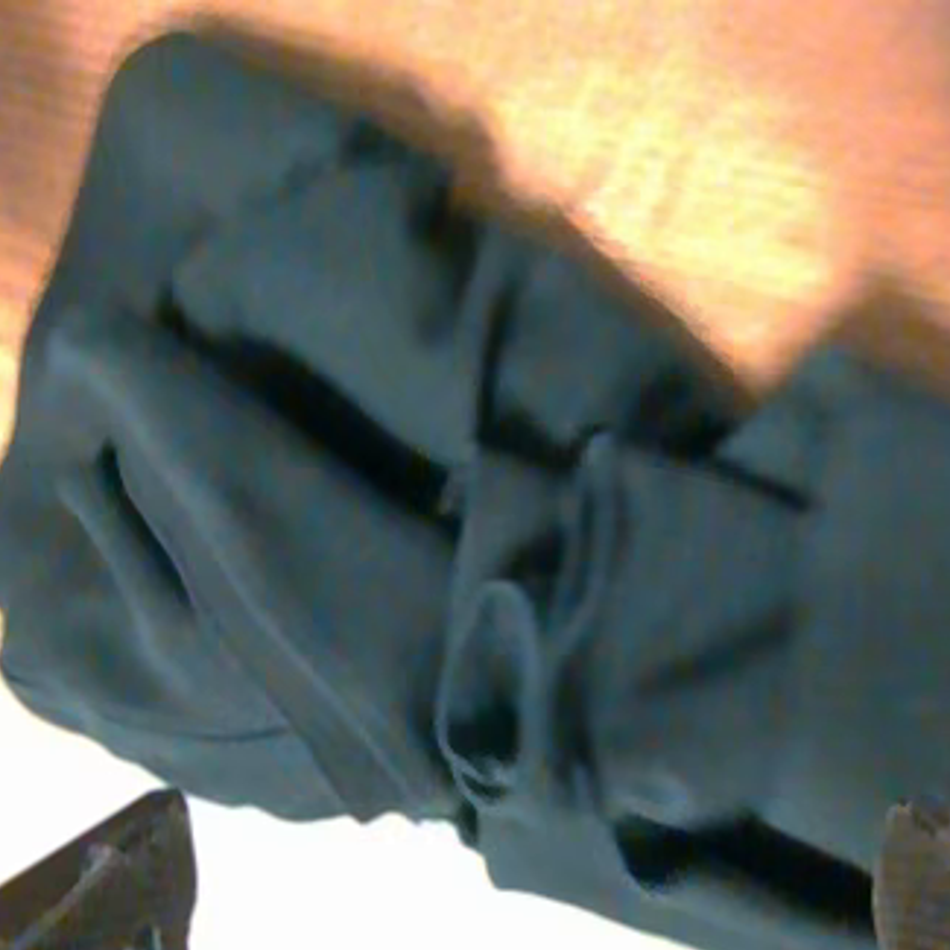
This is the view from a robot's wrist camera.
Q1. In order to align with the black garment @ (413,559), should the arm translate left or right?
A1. Left

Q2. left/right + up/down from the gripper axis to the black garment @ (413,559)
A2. Left by 3.1 centimetres; down by 3.4 centimetres

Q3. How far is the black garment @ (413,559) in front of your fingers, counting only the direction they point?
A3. 13.7 centimetres

